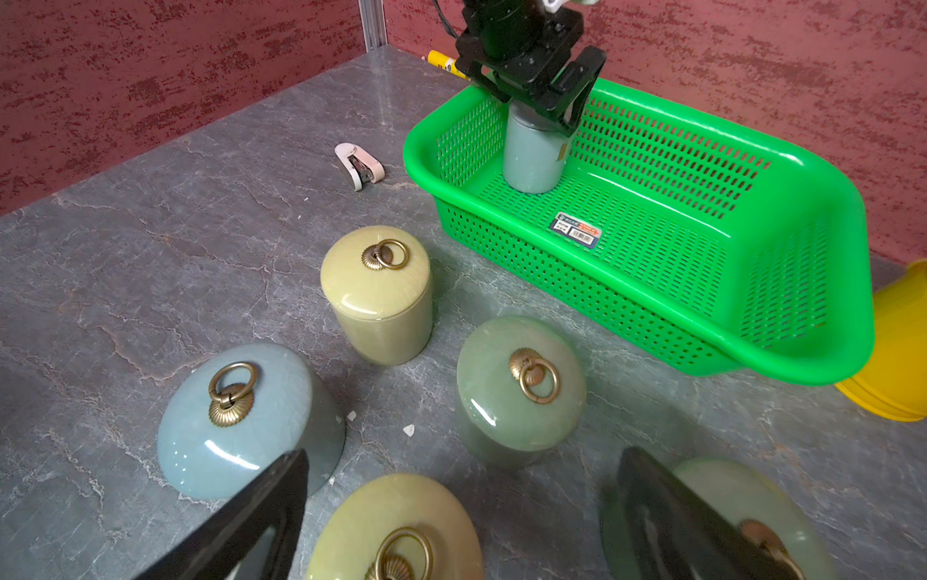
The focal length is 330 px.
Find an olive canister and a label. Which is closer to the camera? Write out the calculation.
Olive canister: pixel (374, 264), depth ≈ 22.9 cm
Label: pixel (568, 226), depth ≈ 38.6 cm
Compare the depths: 22.9 < 38.6
Closer: olive canister
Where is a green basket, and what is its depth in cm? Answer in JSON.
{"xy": [722, 274], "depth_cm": 35.4}
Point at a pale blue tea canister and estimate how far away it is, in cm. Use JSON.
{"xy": [252, 407], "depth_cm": 17.6}
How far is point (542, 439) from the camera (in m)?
0.179
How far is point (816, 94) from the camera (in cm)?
36.2
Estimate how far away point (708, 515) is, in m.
0.066
